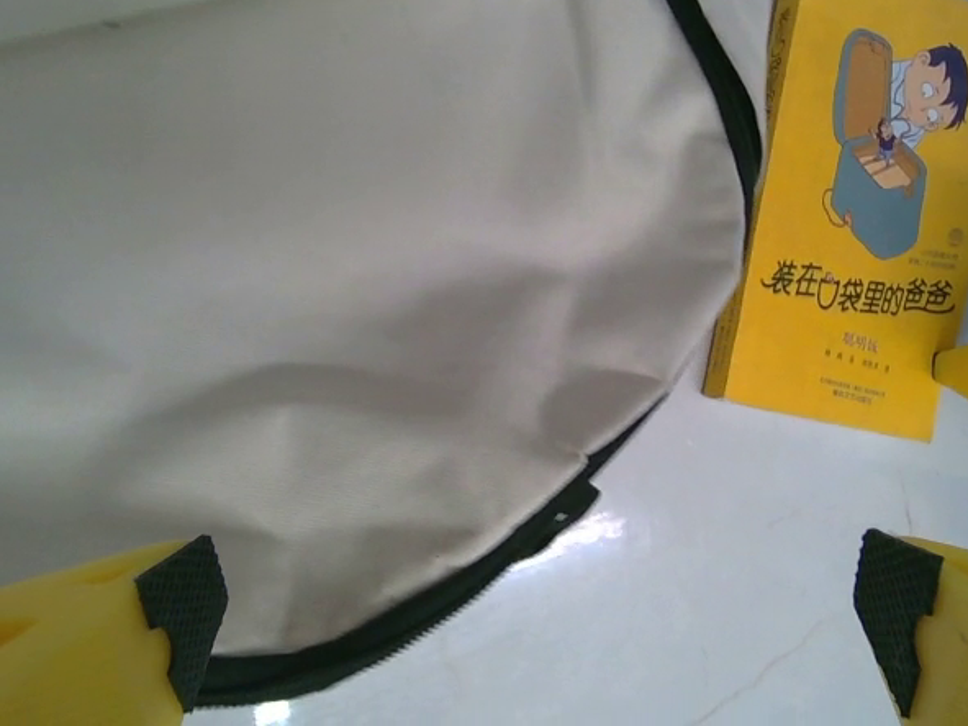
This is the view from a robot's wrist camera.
**If air were blown at the book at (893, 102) from the outside inward toward the photo's middle, which way would the book be pushed, left or right?**
left

**If the image gets a direction arrow showing which way the gripper must move to reach the book, does it point left or right?**
right

